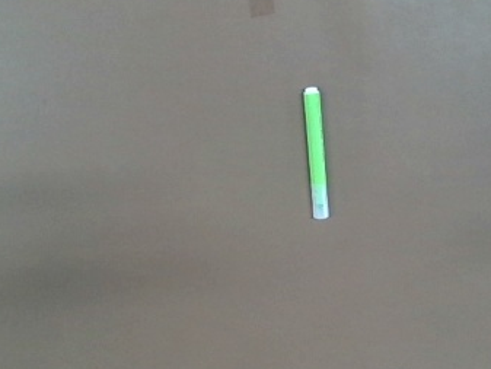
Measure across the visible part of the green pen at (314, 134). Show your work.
Real span: about 13.5 cm
Opposite edges: (311, 86), (321, 219)
Span in pixels = sqrt((321 - 311)^2 + (219 - 86)^2) = 133 px
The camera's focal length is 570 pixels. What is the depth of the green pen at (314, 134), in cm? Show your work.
Distance from the camera = focal length * real span / span in pixels = 570 * 13.5 / 133 = 57.9 cm
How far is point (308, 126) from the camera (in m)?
0.563
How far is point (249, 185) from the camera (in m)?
0.578
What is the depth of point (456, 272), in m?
0.595
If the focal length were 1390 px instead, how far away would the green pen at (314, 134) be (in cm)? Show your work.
Distance from the camera = focal length * real span / span in pixels = 1390 * 13.5 / 133 = 141.1 cm
